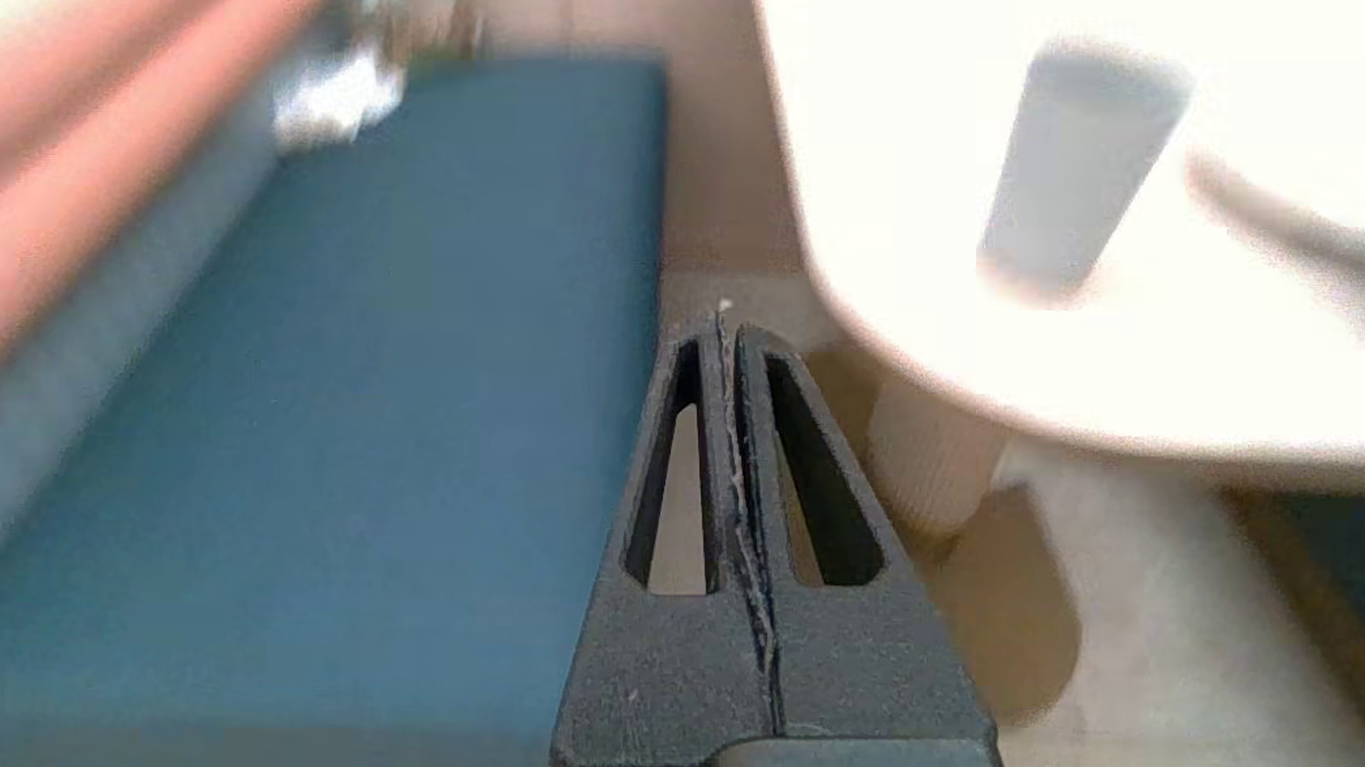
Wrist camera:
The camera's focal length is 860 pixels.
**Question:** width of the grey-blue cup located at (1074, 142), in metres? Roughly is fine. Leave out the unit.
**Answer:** 0.06

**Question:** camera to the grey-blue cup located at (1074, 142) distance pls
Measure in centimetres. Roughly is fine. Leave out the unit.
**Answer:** 39

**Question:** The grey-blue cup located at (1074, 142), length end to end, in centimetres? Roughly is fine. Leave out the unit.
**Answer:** 12

